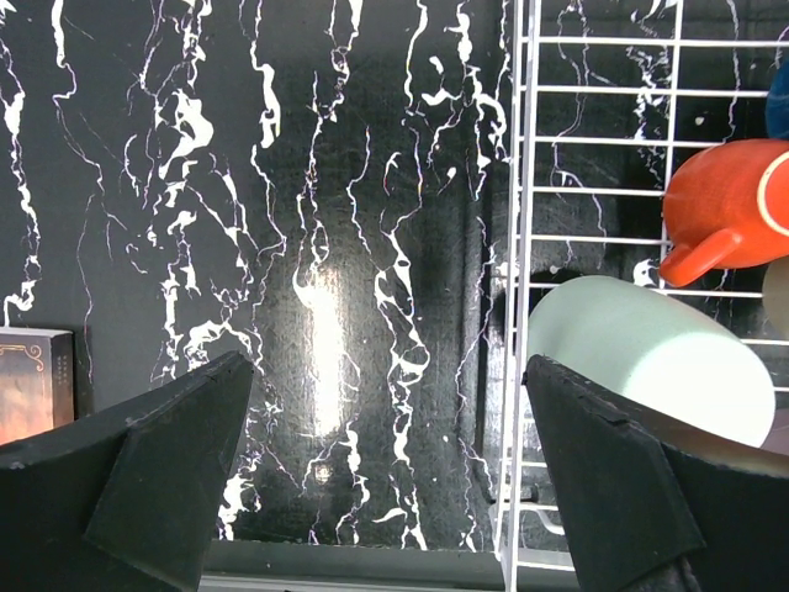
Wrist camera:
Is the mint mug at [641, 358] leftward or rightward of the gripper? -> Right.
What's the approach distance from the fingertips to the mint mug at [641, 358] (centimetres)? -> Roughly 1.0 centimetres.
